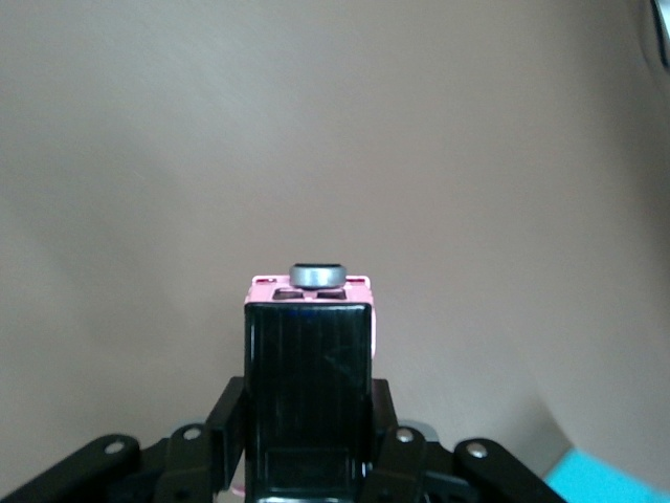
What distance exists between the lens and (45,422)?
0.276 metres

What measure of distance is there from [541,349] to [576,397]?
7.8cm

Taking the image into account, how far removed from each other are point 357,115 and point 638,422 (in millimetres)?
475

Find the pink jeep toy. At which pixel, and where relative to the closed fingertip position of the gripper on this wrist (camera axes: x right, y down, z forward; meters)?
(310, 362), offset (0.002, -0.024, -0.031)

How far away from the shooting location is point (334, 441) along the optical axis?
0.133 m

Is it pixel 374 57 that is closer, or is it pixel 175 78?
pixel 175 78

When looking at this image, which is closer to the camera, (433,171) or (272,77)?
(272,77)

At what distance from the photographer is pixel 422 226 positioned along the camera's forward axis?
35.7 centimetres

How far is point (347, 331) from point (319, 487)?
0.054 metres

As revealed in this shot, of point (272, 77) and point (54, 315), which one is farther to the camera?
point (272, 77)

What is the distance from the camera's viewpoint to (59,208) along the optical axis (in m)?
0.268

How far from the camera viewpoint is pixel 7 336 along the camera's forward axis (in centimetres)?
26.5

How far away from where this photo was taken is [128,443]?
0.363ft

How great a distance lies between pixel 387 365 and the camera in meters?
0.357

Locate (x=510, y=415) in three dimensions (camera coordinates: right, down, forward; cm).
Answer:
(17.4, 16.4, 40.6)

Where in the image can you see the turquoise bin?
(619, 478)

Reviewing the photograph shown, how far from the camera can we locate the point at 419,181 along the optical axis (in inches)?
13.87

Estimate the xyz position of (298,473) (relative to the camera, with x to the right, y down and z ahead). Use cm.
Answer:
(-1.3, 7.4, 13.5)

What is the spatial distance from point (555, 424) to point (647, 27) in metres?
0.424
